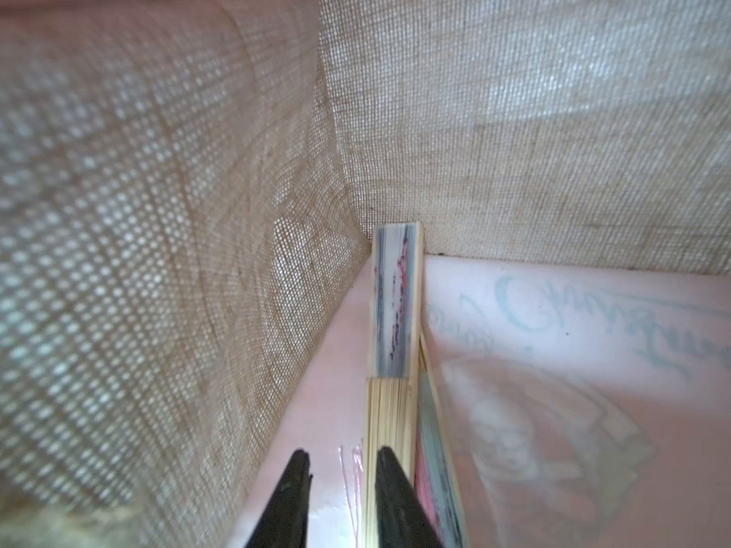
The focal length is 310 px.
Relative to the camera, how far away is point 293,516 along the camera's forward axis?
2.56 inches

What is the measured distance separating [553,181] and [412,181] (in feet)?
0.229

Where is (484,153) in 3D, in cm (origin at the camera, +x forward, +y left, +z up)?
(16.0, -5.8, 5.5)

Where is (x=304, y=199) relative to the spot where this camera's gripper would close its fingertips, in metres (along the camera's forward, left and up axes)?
(0.072, 0.027, 0.091)

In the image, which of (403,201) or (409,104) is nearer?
(409,104)

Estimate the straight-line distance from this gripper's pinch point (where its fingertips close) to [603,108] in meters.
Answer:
0.158

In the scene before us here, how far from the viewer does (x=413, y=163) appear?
0.179 m

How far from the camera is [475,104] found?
148 mm

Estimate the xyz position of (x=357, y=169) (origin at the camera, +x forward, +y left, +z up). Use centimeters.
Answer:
(19.4, 0.6, 6.1)

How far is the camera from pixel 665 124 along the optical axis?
0.128m

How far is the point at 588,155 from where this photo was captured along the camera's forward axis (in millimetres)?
142

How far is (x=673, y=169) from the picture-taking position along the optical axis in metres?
0.135

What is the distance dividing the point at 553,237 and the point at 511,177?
0.121 feet

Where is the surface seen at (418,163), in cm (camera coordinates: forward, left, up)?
(17.8, -2.9, 5.8)

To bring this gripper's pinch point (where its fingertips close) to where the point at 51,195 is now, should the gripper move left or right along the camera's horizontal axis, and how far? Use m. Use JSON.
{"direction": "left", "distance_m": 0.051}

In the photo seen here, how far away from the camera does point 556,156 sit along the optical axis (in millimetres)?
147

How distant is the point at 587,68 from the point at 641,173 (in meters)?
0.047

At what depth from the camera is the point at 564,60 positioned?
128mm

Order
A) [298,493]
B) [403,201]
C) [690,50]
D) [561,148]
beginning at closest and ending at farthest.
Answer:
[298,493], [690,50], [561,148], [403,201]

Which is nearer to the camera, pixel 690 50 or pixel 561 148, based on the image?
pixel 690 50

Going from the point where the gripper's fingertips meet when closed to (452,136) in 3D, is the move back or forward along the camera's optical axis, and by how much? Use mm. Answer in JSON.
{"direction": "forward", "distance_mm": 68}

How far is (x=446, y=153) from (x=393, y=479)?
14.5 centimetres

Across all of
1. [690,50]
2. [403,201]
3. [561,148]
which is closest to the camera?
[690,50]

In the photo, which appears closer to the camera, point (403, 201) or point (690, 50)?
point (690, 50)

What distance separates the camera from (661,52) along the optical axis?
4.65 inches

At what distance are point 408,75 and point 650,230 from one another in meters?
0.129

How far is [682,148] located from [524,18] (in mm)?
77
